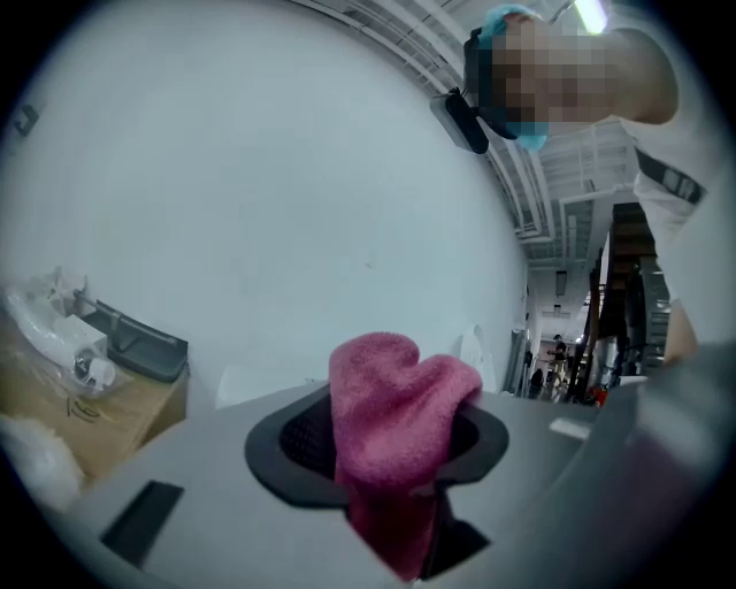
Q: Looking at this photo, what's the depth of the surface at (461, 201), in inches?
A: 37.0
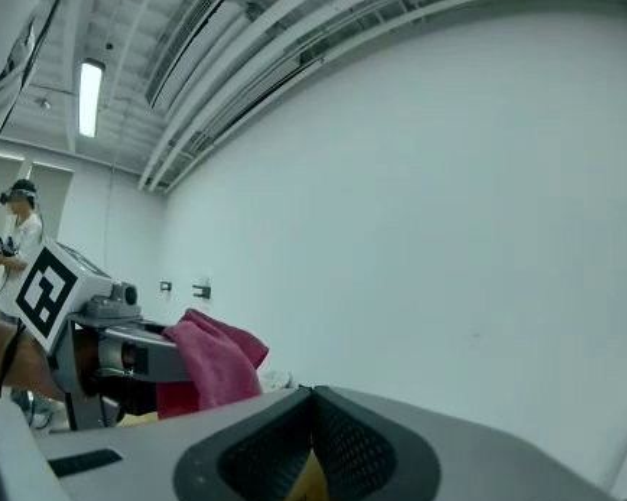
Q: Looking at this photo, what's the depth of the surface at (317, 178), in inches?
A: 43.2
